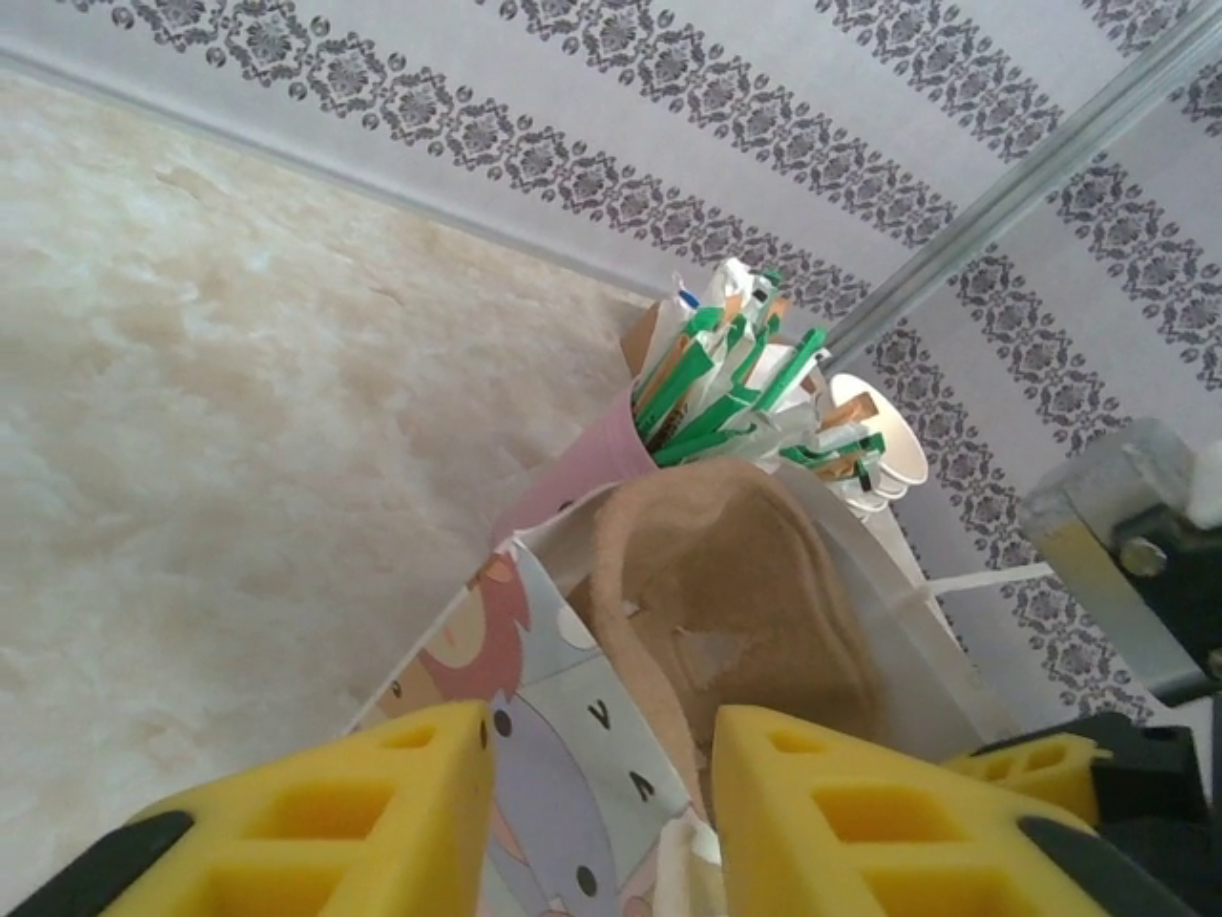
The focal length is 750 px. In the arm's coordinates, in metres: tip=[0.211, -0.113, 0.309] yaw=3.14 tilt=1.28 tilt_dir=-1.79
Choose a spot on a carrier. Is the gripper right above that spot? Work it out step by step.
Carrier: at (736, 575)
Where the gripper would land: below the picture
Offset right in the picture ≈ 0.087 m
Offset up in the picture ≈ 0.091 m
Picture right, in the arm's axes = (cos(yaw), sin(yaw)) = (cos(3.14), sin(3.14)) = (-1.000, 0.002)
Picture up, in the arm's axes = (-sin(yaw), cos(yaw)) = (-0.002, -1.000)
Move = offset right * picture right + offset up * picture up = 0.087 * (-1.000, 0.002) + 0.091 * (-0.002, -1.000) = (-0.087, -0.091) m
Target = tip + move = (0.211, -0.113) + (-0.087, -0.091) = (0.124, -0.204) m
Length of the move = sqrt((-0.087)^2 + (-0.091)^2) = 0.126 m
Lined up (within 0.02 m)? 0.126 >= 0.02, so no
